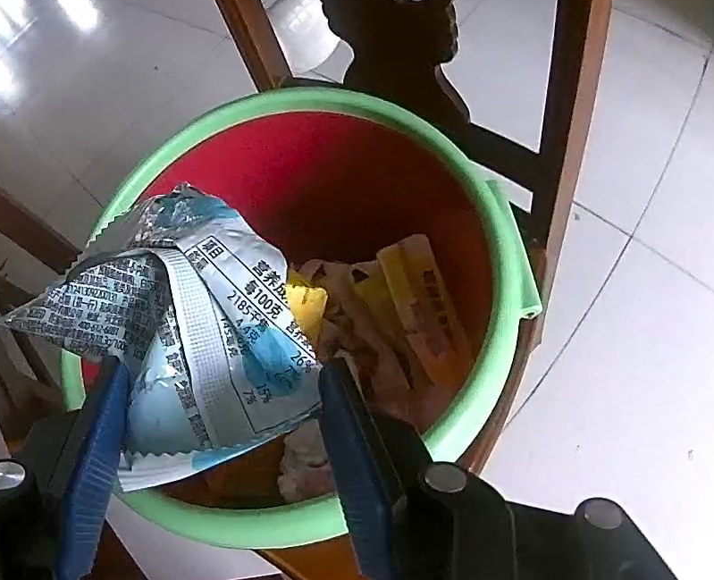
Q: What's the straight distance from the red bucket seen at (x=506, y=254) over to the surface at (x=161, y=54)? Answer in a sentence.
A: The segment joining the red bucket seen at (x=506, y=254) and the surface at (x=161, y=54) has a length of 155.8 cm.
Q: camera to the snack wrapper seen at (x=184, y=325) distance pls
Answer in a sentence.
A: The distance between the lens and the snack wrapper seen at (x=184, y=325) is 10.4 cm.
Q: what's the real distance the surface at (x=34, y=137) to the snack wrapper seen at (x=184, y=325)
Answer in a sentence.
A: The snack wrapper seen at (x=184, y=325) lies at a distance from the surface at (x=34, y=137) of about 176.7 cm.
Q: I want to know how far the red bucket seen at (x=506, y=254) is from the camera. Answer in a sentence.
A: The camera is separated from the red bucket seen at (x=506, y=254) by 25.1 cm.
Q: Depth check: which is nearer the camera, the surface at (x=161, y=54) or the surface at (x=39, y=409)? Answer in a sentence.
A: For the surface at (x=161, y=54) versus the surface at (x=39, y=409), closer to the camera is the surface at (x=39, y=409).
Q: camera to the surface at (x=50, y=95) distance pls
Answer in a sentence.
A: From the look of it, the surface at (x=50, y=95) is 156.6 cm from the camera.
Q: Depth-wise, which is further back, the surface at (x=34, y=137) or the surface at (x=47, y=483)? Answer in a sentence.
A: Measured from the camera, the farther of the surface at (x=34, y=137) and the surface at (x=47, y=483) is the surface at (x=34, y=137).
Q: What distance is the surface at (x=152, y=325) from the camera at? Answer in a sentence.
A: The camera depth at the surface at (x=152, y=325) is 10.5 cm.
